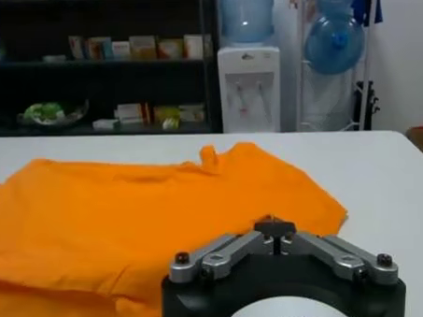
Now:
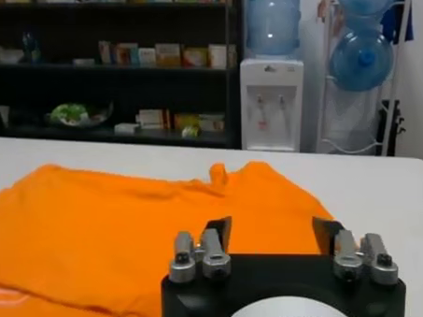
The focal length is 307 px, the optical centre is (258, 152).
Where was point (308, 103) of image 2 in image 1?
[286, 88]
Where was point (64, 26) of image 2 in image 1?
[30, 22]
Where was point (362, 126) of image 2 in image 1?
[339, 108]
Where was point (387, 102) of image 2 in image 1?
[361, 83]
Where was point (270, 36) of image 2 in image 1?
[245, 23]
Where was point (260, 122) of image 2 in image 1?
[240, 109]
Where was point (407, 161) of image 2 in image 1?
[382, 133]
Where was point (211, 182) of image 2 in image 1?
[202, 164]
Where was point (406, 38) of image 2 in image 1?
[376, 20]
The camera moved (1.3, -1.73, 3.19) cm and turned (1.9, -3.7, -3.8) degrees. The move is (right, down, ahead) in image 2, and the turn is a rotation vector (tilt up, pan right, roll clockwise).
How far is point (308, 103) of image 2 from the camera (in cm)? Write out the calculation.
In image 1: (286, 88)
Lens distortion: small
With the camera's turn undone = (286, 88) rotated by (-1.9, 3.7, 3.8) degrees = (310, 101)
Disparity in x = 310 − 308 = 2 px, too small to triangulate
Estimated depth ≈ 181.8 cm
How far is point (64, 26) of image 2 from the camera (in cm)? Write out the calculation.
In image 1: (30, 22)
Lens distortion: small
With the camera's turn undone = (30, 22) rotated by (-1.9, 3.7, 3.8) degrees = (70, 26)
Disparity in x = 70 − 64 = 6 px, too small to triangulate
Estimated depth ≈ 182.2 cm
